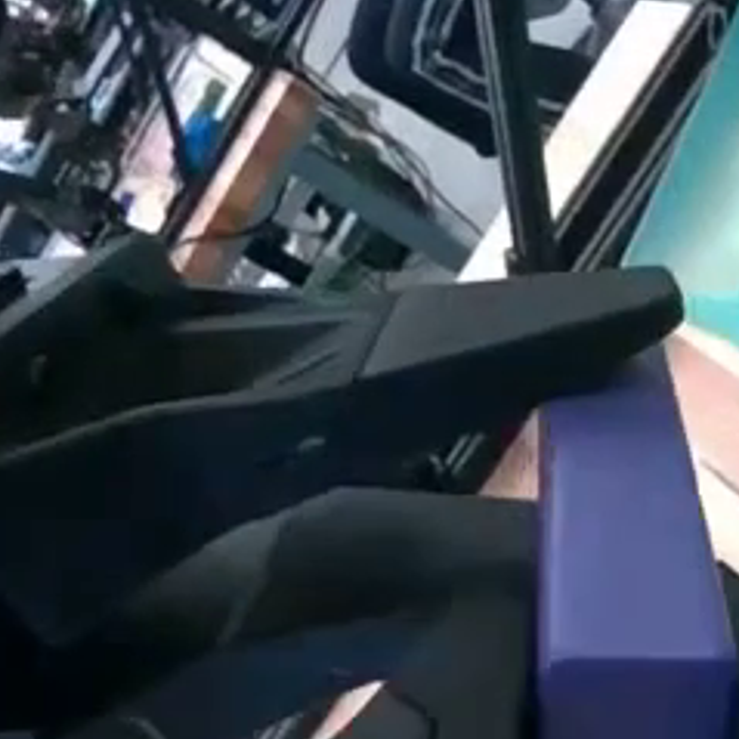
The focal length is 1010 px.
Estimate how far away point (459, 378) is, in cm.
10.8
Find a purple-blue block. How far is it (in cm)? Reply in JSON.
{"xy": [635, 653], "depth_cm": 7.5}
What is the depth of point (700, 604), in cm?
8.0
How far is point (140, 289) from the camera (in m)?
0.131
